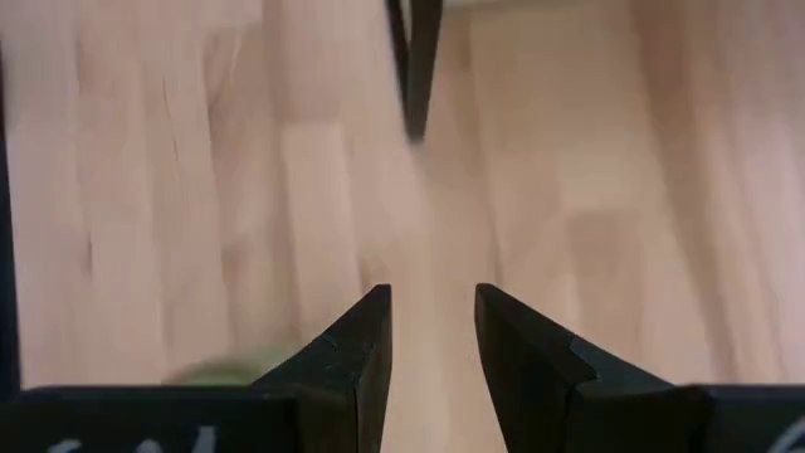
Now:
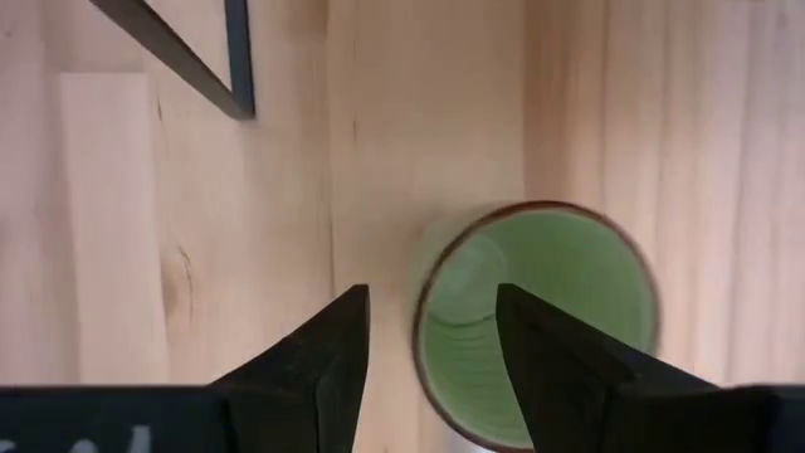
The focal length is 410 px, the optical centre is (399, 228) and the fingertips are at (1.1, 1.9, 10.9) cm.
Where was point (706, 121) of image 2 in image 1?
out of view
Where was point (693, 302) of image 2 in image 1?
out of view
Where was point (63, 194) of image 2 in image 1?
[286, 215]
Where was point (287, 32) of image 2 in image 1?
[446, 69]
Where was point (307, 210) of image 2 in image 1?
[472, 211]
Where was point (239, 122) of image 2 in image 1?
[411, 146]
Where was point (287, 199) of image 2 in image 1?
[454, 203]
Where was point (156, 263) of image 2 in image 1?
[354, 262]
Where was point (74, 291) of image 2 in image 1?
[295, 285]
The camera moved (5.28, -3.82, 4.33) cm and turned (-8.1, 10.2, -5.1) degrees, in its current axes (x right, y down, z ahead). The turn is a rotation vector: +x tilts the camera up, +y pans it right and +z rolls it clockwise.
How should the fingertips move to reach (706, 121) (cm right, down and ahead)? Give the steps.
Same point in image 1: out of view, so can't triangulate
Depth by eye ≈ 25.1 cm
Right of the camera ≈ 19.1 cm
Down from the camera ≈ -6.7 cm
From the fingertips = (right, down, depth) − fingertips = (19.1, -6.7, 25.1) − (1.1, 1.9, 10.9) = (18.0, -8.6, 14.2) cm
Would closing now pinch that exact spot? no
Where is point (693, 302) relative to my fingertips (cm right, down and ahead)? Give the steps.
Same point in image 1: out of view, so can't triangulate
Depth by eye ≈ 26.1 cm
Right of the camera ≈ 19.0 cm
Down from the camera ≈ 4.8 cm
From the fingertips = (right, down, depth) − fingertips = (19.0, 4.8, 26.1) − (1.1, 1.9, 10.9) = (17.9, 2.9, 15.2) cm
Would closing now pinch that exact spot? no
